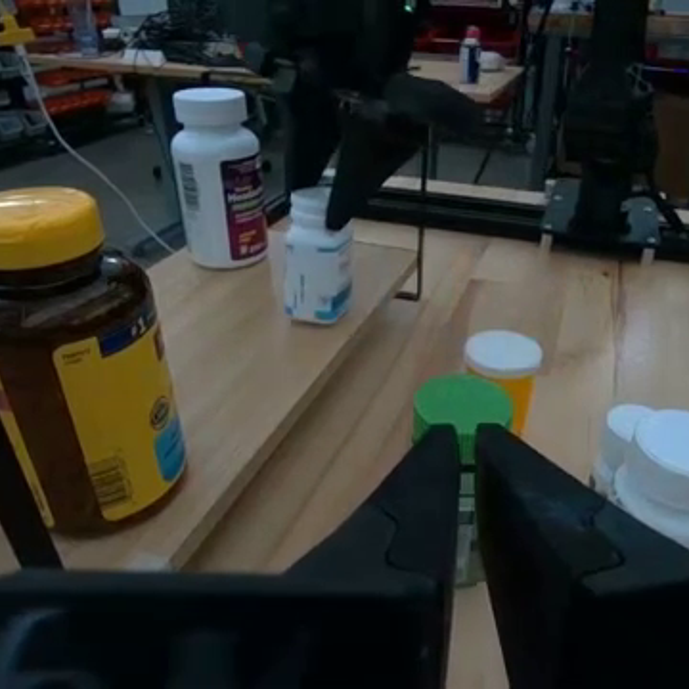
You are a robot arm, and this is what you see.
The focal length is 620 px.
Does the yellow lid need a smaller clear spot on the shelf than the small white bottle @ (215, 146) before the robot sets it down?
Yes

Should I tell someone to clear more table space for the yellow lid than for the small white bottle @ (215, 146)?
No

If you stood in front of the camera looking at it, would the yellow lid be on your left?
No

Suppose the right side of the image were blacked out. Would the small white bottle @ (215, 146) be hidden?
No

